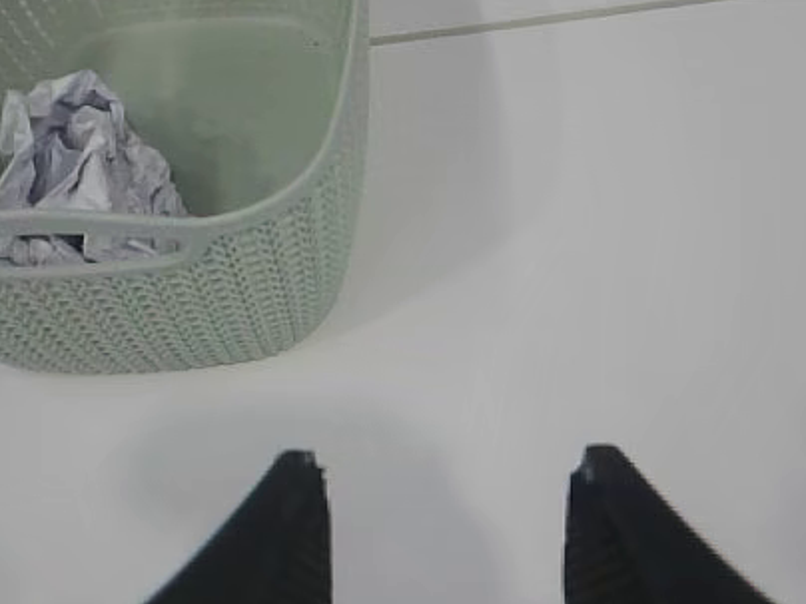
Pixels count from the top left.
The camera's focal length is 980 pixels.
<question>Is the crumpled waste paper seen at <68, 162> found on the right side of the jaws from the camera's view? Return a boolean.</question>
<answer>False</answer>
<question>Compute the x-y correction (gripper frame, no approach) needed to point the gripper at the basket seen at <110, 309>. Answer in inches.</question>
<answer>3.5 in left; 2.0 in down.</answer>
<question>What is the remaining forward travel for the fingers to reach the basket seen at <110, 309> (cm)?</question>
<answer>Roughly 14.8 cm.</answer>
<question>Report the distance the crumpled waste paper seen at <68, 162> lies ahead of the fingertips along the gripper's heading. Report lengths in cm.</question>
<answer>Roughly 21.8 cm.</answer>
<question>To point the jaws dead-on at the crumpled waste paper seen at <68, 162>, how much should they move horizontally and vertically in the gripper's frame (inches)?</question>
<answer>4.7 in left; 1.2 in down.</answer>
